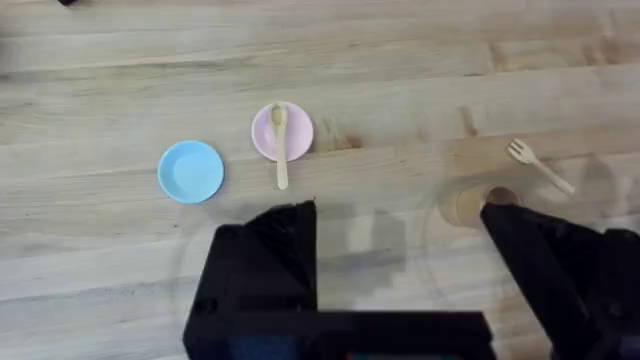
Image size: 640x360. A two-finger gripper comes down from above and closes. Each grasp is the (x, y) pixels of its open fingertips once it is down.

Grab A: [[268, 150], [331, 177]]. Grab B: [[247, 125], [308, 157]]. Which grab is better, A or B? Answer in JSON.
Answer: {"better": "B", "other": "finger_hits_object"}

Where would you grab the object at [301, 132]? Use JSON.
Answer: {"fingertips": [[247, 124], [307, 158]]}

